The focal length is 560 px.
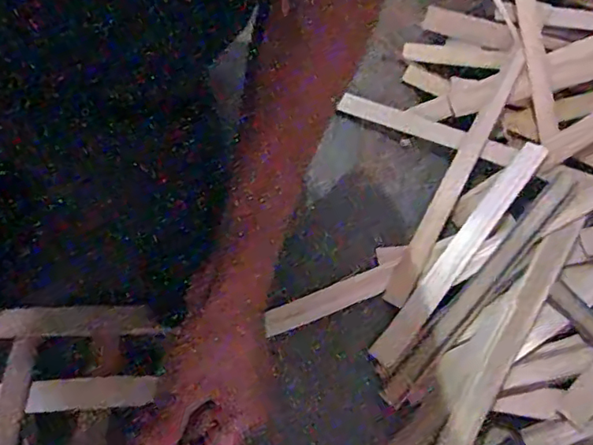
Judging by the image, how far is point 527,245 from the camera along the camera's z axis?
0.45 metres

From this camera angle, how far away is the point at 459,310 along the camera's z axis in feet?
1.42

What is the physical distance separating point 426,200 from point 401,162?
40 mm

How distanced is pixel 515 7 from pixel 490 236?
0.23 m

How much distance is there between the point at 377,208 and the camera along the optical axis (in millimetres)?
467

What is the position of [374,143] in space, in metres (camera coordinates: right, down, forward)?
(0.068, -0.069, 0.484)

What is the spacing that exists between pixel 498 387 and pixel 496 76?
28.3 cm

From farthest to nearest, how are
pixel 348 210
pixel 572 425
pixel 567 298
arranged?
1. pixel 348 210
2. pixel 567 298
3. pixel 572 425

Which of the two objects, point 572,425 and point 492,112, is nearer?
point 572,425

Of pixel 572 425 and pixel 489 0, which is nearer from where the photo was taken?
pixel 572 425

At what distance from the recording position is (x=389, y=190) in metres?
0.47

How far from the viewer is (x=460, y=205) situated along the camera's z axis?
0.47 metres

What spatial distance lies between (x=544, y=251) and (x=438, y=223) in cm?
8.5

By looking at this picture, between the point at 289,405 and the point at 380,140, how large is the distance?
0.764ft

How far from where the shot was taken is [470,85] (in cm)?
51.9

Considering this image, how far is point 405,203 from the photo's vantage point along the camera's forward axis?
0.47 metres

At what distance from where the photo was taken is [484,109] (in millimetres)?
504

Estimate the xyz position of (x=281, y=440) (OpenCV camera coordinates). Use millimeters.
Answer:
(-10, 154, 395)

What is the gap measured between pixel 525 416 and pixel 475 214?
0.533ft

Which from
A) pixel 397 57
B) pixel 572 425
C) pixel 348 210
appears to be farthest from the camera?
pixel 397 57

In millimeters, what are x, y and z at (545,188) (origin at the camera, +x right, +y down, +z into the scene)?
(208, -28, 463)

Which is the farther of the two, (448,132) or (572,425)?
(448,132)

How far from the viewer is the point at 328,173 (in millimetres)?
468
